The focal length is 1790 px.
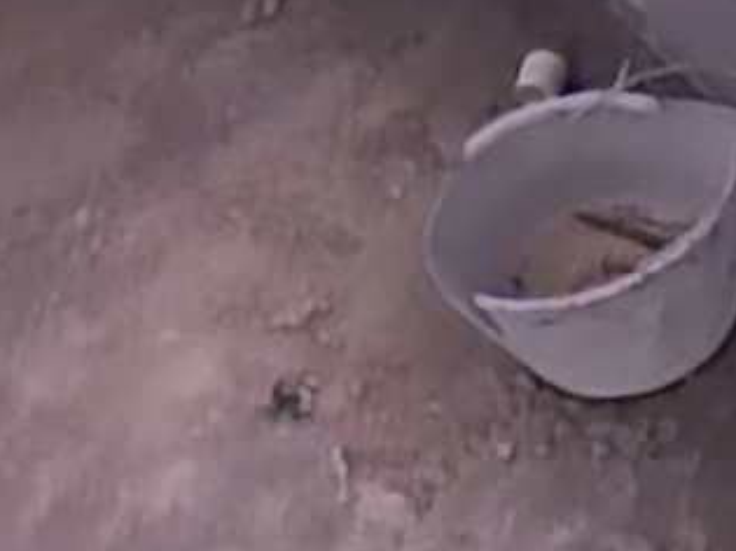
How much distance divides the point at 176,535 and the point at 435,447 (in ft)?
0.756

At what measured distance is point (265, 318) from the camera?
1643 mm

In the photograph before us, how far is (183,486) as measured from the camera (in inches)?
61.92

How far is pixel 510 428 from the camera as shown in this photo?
153.1 centimetres

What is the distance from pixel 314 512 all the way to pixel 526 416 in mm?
196

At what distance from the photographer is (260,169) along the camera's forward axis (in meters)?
1.720

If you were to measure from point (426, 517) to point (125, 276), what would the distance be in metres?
0.384

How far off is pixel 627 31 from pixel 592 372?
36.7cm

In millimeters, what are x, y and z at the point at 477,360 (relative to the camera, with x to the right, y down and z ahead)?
(96, 75, 1569)

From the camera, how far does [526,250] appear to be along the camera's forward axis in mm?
1571

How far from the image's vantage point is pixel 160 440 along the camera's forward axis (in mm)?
1602

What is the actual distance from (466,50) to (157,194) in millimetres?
323

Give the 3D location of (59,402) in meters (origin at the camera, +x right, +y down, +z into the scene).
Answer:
(-0.272, 0.113, 1.652)

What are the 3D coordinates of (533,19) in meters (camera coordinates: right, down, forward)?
(0.162, -0.252, 1.749)

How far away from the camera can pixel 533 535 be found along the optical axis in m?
1.474

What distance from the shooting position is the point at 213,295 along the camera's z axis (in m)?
1.668

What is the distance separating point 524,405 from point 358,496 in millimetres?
160

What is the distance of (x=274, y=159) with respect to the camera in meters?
1.722
